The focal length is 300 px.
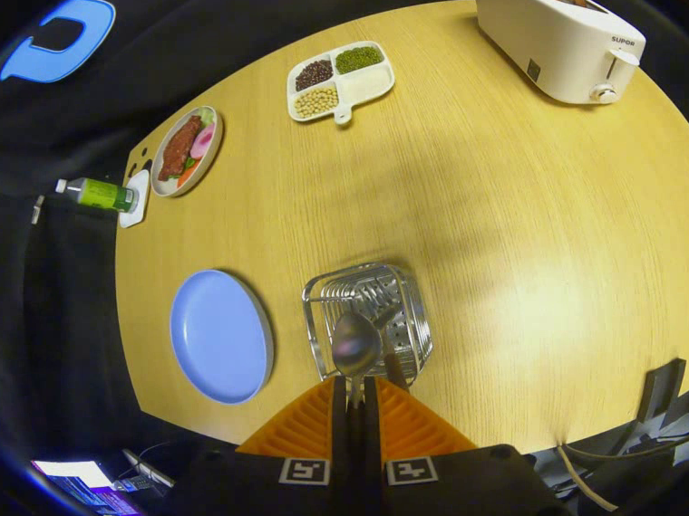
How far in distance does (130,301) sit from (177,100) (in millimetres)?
559

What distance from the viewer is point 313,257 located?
335mm

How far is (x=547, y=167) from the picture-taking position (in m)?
0.234

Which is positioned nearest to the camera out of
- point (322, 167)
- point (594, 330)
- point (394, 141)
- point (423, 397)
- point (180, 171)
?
point (594, 330)

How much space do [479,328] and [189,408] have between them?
0.502m

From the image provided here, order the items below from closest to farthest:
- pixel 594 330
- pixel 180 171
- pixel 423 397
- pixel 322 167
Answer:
pixel 594 330
pixel 423 397
pixel 322 167
pixel 180 171

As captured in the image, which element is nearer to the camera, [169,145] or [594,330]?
[594,330]

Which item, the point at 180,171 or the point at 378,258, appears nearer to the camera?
the point at 378,258

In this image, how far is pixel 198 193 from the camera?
447 millimetres

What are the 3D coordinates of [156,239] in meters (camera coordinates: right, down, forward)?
(-0.365, -0.043, 0.493)

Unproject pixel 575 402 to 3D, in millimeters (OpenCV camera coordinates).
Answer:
(230, 167, 195)

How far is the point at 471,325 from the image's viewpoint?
25.5cm

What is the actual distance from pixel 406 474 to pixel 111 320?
1.125m

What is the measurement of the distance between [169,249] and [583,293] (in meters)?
0.597

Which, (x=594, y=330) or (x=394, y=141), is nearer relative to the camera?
(x=594, y=330)

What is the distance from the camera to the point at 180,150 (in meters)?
0.458

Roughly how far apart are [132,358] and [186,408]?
22.7cm

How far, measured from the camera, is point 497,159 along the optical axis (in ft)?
0.846

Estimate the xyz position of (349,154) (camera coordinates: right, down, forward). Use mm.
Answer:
(5, -140, 330)

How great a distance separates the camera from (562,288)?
221 millimetres

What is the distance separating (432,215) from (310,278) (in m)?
0.155

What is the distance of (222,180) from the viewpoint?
1.387 feet

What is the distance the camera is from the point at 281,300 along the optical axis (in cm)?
34.8
